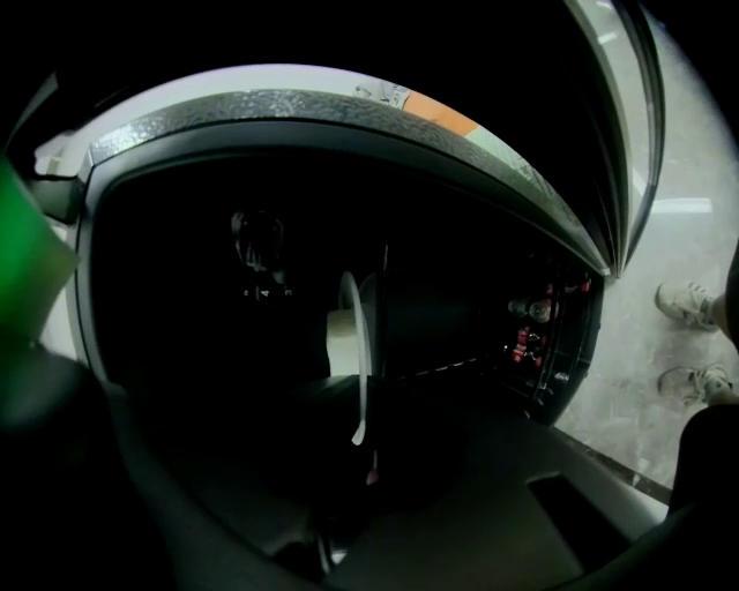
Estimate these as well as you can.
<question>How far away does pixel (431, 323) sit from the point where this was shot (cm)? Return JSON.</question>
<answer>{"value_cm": 43.1}</answer>
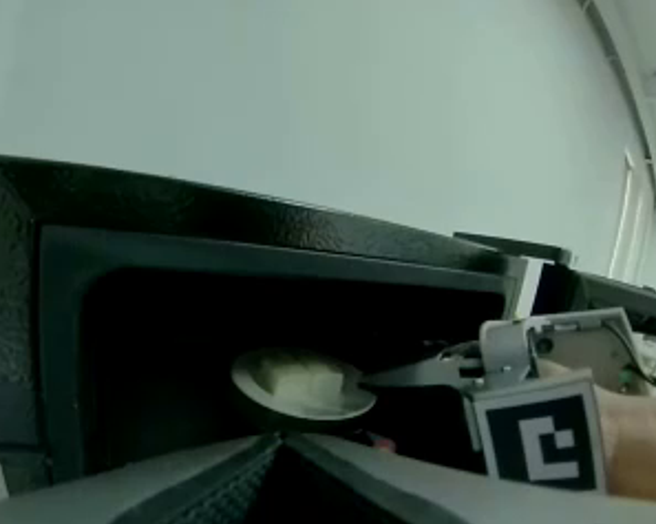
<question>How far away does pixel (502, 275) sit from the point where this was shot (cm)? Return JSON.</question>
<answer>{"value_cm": 25.4}</answer>
